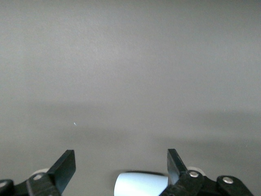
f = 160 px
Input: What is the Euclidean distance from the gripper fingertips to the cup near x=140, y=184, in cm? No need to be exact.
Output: 20
